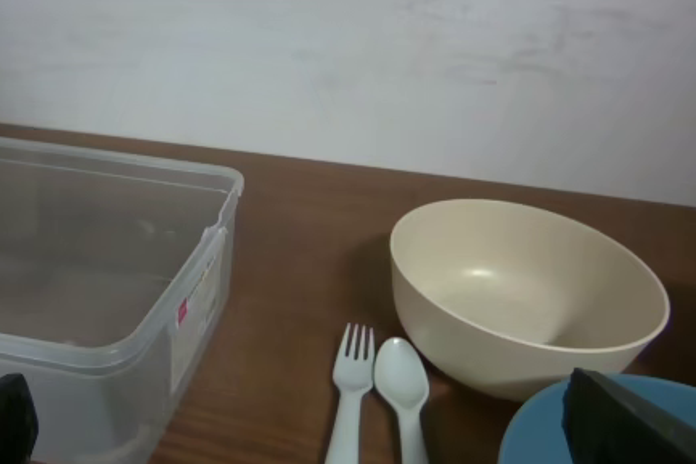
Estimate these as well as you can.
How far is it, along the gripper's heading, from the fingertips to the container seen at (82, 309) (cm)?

23.7 cm.

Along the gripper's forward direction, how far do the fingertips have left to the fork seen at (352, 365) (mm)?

188 mm.

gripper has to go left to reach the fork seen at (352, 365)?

No.

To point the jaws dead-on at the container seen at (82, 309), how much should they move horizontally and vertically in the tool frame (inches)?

Left 5.8 in and down 5.8 in.

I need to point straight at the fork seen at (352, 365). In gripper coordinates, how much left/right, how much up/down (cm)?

Right 4.1 cm and down 15.4 cm.

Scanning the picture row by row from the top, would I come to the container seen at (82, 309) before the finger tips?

Yes.

